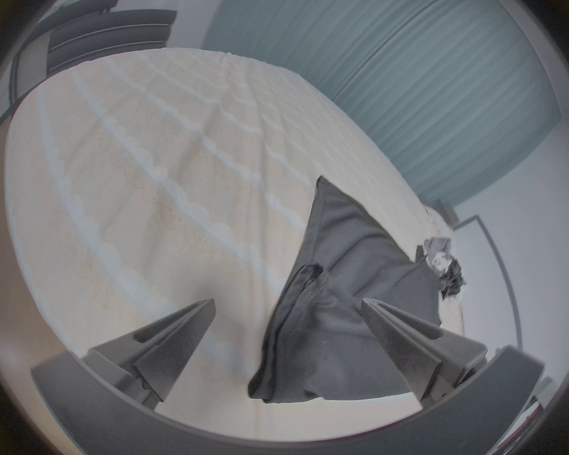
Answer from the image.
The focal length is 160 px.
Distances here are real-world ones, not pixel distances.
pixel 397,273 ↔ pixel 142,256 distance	396 mm.
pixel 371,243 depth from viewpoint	262 mm.
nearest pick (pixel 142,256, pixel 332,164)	Pixel 142,256.
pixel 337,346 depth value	131 mm.
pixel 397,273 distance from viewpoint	283 mm.
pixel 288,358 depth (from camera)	103 mm.
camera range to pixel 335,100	1120 mm.
